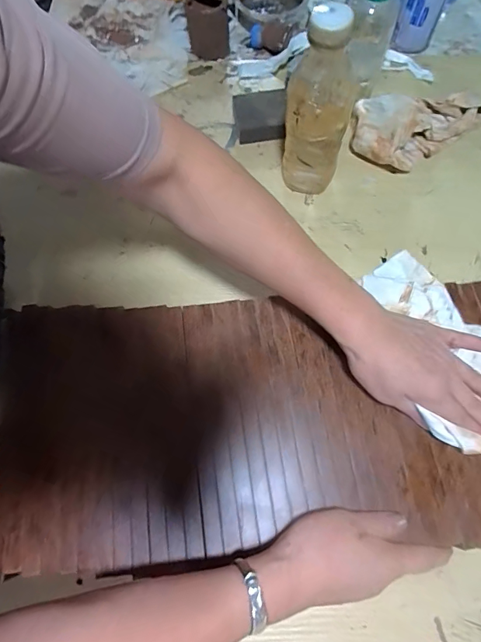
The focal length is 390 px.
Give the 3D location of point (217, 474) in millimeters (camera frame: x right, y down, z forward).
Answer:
(-21, 141, 359)

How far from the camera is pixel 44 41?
0.217 m

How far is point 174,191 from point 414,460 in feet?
1.032

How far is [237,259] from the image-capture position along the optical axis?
34.9cm

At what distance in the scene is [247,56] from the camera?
68.1 centimetres

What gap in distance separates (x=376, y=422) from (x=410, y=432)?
0.031 m

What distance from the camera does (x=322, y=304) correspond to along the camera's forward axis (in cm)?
33.5

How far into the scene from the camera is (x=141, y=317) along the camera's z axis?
16.37 inches

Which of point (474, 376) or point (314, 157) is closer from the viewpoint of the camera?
point (474, 376)

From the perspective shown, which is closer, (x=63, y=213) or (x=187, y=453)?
(x=187, y=453)

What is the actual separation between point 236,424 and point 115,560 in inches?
6.03

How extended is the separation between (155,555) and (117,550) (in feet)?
0.109

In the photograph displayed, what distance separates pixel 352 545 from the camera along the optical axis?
0.975ft

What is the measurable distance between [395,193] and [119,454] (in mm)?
469

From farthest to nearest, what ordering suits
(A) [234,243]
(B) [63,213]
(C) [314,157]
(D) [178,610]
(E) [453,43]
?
(E) [453,43], (B) [63,213], (C) [314,157], (A) [234,243], (D) [178,610]

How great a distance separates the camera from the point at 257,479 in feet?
1.173

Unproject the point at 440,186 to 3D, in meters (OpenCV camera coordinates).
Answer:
(0.266, -0.179, 0.534)

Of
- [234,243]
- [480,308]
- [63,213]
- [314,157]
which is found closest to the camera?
[234,243]

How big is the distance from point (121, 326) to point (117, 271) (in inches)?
4.80

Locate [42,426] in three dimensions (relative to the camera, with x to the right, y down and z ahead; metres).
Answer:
(-0.186, 0.099, 0.364)

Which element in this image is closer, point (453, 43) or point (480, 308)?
point (480, 308)

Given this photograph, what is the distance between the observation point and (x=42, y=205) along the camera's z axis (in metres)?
0.589

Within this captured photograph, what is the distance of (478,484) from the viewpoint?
353 mm
